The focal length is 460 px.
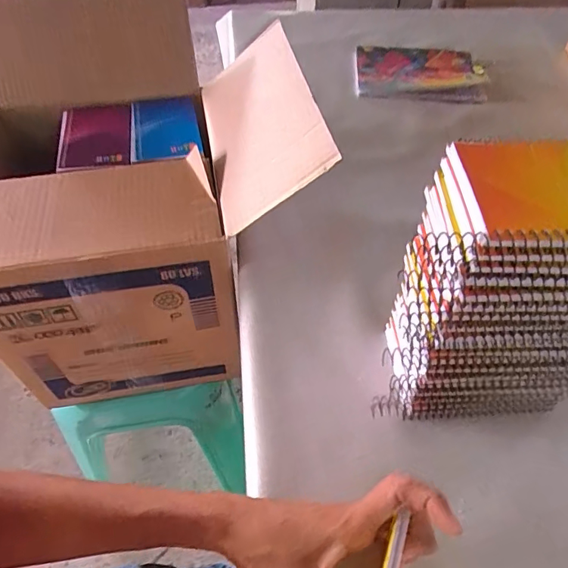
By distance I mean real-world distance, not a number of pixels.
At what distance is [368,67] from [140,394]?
589mm

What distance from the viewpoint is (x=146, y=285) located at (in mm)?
479

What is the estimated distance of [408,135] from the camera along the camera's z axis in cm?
62.9

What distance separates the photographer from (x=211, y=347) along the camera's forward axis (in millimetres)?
587

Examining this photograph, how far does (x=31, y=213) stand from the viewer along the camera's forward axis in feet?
1.548

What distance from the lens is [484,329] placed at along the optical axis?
299 mm

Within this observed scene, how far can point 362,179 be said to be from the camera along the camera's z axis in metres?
0.583

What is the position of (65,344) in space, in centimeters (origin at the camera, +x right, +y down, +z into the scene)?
(-24.9, 6.9, 52.9)

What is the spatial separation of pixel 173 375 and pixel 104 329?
5.52 inches

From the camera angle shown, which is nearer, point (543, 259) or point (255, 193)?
point (543, 259)

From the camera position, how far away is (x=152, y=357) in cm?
58.4

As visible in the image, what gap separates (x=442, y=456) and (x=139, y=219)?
35.3cm

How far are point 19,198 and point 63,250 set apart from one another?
0.100 meters

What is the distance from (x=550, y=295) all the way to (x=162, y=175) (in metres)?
0.391

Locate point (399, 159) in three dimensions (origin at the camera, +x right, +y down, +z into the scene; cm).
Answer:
(15.2, -16.5, 61.2)

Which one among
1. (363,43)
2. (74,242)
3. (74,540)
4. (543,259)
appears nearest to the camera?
(543,259)

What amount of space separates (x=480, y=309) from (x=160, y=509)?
24.6 cm

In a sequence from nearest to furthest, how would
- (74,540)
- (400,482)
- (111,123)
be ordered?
(400,482)
(74,540)
(111,123)

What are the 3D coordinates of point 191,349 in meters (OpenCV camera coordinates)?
(-0.117, 0.083, 0.583)

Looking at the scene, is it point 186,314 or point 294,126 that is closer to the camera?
point 294,126

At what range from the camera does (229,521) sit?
11.77 inches

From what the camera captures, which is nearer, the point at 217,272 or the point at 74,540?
the point at 74,540

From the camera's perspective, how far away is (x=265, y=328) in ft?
1.456
